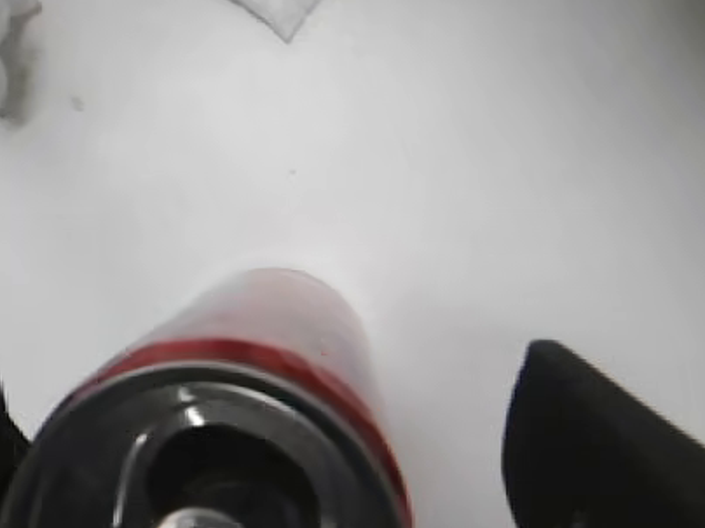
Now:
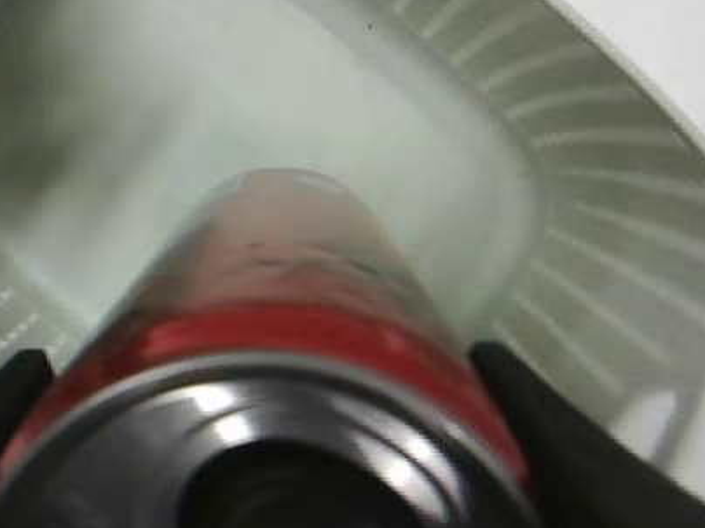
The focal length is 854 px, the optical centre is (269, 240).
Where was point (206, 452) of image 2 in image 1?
moved
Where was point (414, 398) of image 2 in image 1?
moved
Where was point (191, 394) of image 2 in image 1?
moved
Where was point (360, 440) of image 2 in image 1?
moved
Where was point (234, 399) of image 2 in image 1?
moved
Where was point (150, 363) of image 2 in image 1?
moved
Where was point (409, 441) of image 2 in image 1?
moved
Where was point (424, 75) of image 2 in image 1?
out of view
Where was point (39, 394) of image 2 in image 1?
on the gripper
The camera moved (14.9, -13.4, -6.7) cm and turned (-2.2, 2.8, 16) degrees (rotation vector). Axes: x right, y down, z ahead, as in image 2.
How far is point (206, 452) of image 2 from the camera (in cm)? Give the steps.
Same point in image 1: it moved, so can't triangulate
Estimated depth ≈ 7.9 cm
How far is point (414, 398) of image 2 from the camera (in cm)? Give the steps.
Same point in image 1: it moved, so can't triangulate
Estimated depth ≈ 8.0 cm
